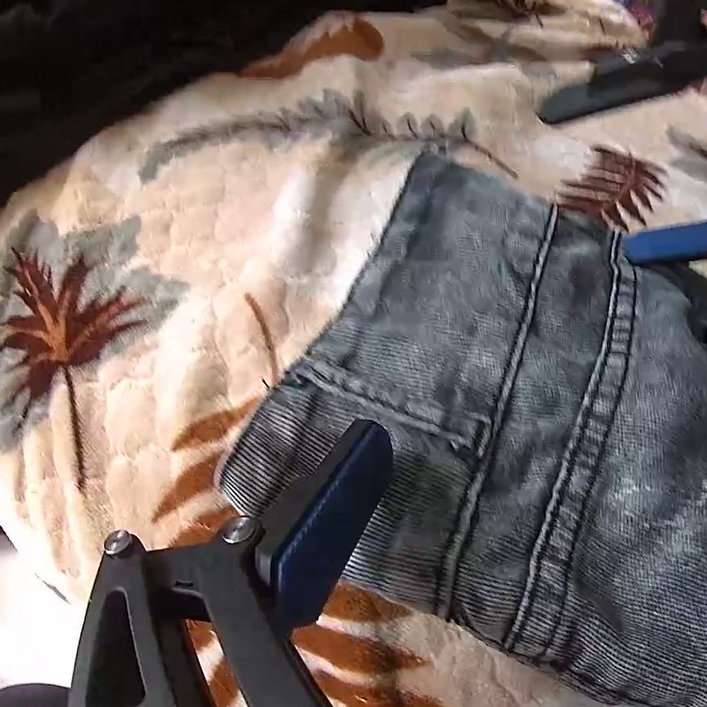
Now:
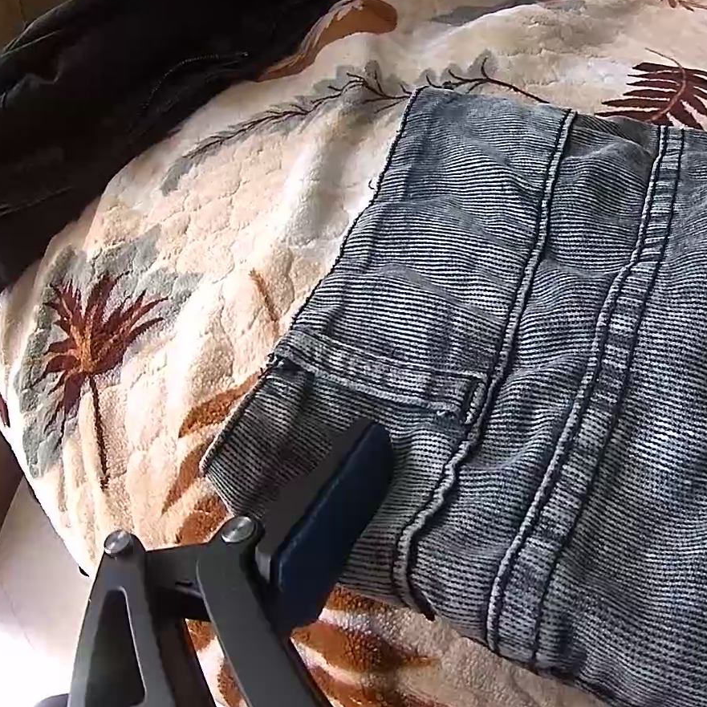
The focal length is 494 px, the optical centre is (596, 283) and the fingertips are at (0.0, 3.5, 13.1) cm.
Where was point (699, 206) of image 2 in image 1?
[656, 314]
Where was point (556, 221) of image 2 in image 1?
[542, 303]
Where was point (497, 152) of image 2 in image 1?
[493, 231]
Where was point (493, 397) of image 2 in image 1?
[496, 441]
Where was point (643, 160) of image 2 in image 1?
[607, 263]
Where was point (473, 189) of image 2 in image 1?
[472, 261]
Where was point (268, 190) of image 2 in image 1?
[255, 208]
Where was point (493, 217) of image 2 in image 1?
[489, 291]
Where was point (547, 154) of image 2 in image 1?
[537, 243]
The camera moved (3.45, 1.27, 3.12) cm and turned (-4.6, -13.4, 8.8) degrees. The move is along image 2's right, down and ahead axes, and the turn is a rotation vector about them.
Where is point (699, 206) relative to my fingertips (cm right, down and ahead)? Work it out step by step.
In image 1: (656, 314)
Lens distortion: small
Corrected for the turn = (656, 314) rotated by (4.6, 13.4, -8.8) degrees = (780, 256)
Shift in x = 780 − 699 = 81 px
Pixels from centre = 780 − 596 = 184 px
Depth = (focal length × move right − pixels from centre × move ahead) / shift = (494 × 3.45 − 184 × 3.12) / 81 = (1704.3 − 574.08) / 81 = 1130.22 / 81 = 14.0 cm
Right of the camera = (x − centre x) × depth / focal length = (699 − 596) × 14.0 / 494 = 2.9 cm
Down from the camera = (y − centre y) × depth / focal length = (206 − 283) × 14.0 / 494 = -2.2 cm
From the fingertips = (right, down, depth) − fingertips = (2.9, -2.2, 14.0) − (0.0, 3.5, 13.1) = (2.9, -5.7, 0.9) cm
Between the fingers? no
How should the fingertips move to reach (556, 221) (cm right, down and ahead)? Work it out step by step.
In image 1: (542, 303)
Lens distortion: small
Corrected for the turn = (542, 303) rotated by (4.6, 13.4, -8.8) degrees = (658, 262)
Shift in x = 658 − 556 = 102 px
Pixels from centre = 658 − 596 = 62 px
Depth = (focal length × move right − pixels from centre × move ahead) / shift = (494 × 3.45 − 62 × 3.12) / 102 = (1704.3 − 193.44) / 102 = 1510.86 / 102 = 14.8 cm
Right of the camera = (x − centre x) × depth / focal length = (556 − 596) × 14.8 / 494 = -1.2 cm
Down from the camera = (y − centre y) × depth / focal length = (221 − 283) × 14.8 / 494 = -1.9 cm
From the fingertips = (right, down, depth) − fingertips = (-1.2, -1.9, 14.8) − (0.0, 3.5, 13.1) = (-1.2, -5.4, 1.7) cm
Between the fingers? no
